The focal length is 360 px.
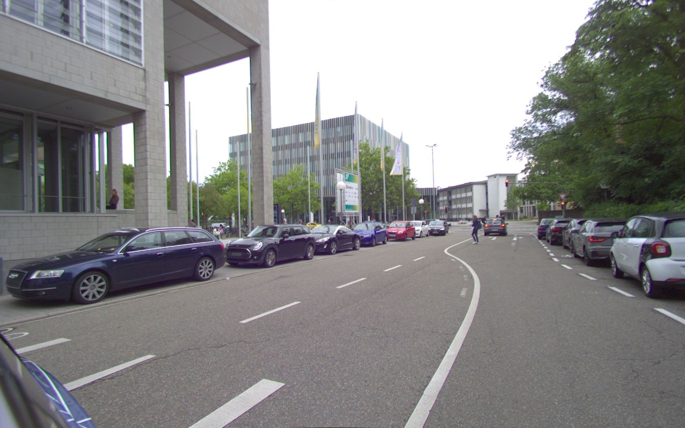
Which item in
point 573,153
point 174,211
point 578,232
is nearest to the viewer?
point 578,232

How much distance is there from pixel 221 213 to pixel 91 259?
109 feet

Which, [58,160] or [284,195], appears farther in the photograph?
[284,195]

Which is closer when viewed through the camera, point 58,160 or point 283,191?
point 58,160

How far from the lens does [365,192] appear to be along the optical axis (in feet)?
156

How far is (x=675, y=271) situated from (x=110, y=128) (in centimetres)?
1546

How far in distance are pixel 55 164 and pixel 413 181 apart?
3935 centimetres

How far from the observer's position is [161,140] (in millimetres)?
11053

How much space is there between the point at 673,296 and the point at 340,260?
1034 cm

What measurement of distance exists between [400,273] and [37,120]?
11816 mm

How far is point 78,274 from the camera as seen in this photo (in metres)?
6.91

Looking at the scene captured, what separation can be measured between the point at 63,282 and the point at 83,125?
736 centimetres

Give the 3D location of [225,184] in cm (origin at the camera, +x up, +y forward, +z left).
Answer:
(470, 5990, 1877)

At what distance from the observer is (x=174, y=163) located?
17973 mm

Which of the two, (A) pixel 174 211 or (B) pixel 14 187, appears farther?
(A) pixel 174 211

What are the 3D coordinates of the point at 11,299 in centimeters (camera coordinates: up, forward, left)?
(-153, 645, 589)

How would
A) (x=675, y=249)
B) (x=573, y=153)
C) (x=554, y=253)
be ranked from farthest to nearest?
(x=573, y=153) > (x=554, y=253) > (x=675, y=249)

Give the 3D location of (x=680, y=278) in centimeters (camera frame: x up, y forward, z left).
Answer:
(-109, 610, -588)

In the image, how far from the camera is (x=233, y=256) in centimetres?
1177

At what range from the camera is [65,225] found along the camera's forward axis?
1096cm

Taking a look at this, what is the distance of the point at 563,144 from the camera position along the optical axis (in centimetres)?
2661

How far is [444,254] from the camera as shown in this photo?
52.5 ft

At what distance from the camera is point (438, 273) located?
9.96 metres
